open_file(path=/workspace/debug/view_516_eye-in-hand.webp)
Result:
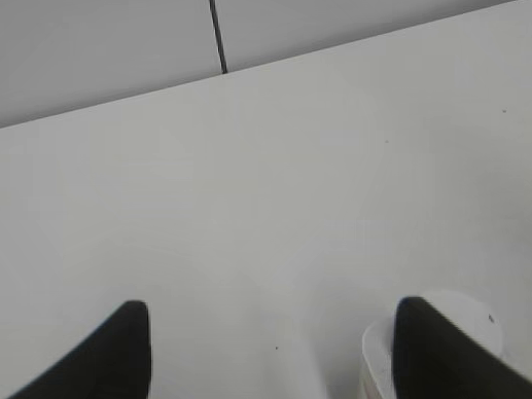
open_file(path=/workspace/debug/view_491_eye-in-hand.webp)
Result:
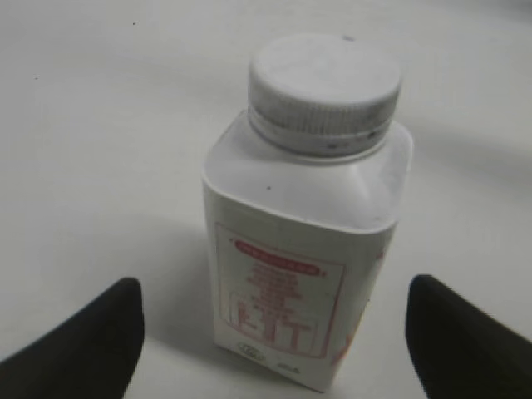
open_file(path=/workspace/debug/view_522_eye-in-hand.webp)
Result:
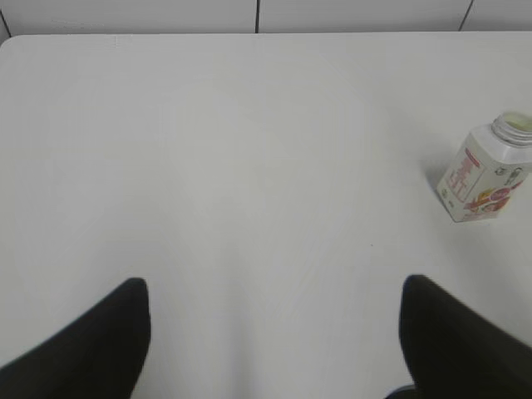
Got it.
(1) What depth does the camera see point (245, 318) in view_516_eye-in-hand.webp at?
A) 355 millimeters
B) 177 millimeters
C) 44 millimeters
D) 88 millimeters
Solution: A) 355 millimeters
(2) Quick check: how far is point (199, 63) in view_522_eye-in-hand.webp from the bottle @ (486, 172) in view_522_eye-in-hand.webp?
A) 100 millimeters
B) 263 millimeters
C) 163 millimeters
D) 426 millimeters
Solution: D) 426 millimeters
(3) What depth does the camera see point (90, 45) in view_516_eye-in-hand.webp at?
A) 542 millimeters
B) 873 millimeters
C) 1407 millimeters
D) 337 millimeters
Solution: A) 542 millimeters
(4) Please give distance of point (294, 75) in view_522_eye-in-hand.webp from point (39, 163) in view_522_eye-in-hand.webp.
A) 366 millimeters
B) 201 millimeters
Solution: A) 366 millimeters
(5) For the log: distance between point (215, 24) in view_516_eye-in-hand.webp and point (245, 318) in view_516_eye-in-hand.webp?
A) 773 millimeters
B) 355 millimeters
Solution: B) 355 millimeters
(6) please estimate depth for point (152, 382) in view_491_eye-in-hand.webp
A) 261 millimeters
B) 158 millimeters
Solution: B) 158 millimeters
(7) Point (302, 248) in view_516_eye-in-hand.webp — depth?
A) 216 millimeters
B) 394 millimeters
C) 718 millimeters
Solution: B) 394 millimeters
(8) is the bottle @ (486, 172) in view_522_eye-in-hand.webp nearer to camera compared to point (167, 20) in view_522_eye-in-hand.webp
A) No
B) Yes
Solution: B) Yes
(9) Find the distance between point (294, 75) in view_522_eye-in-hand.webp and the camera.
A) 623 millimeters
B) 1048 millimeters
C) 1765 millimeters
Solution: A) 623 millimeters
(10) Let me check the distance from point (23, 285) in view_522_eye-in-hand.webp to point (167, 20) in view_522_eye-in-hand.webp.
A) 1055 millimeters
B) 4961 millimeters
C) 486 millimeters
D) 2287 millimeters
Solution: C) 486 millimeters
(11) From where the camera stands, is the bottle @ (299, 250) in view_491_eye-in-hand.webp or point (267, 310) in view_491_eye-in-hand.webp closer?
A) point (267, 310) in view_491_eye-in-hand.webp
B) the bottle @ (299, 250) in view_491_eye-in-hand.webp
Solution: B) the bottle @ (299, 250) in view_491_eye-in-hand.webp
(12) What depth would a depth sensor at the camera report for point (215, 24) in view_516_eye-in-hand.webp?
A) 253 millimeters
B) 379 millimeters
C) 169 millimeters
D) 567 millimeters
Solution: D) 567 millimeters
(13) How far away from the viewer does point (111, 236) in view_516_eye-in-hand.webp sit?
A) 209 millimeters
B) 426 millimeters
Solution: B) 426 millimeters
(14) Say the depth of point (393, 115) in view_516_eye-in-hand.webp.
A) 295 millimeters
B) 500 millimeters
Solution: B) 500 millimeters
